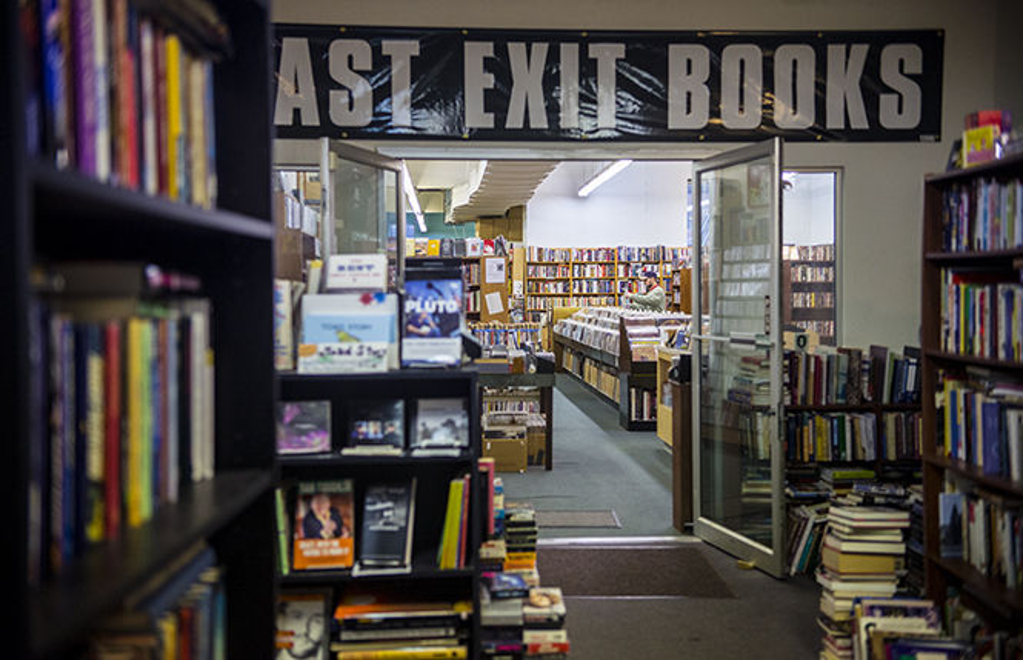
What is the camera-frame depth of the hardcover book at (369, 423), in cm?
300.4
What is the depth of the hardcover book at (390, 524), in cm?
299.8
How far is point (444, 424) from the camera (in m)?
3.018
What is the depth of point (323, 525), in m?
2.979
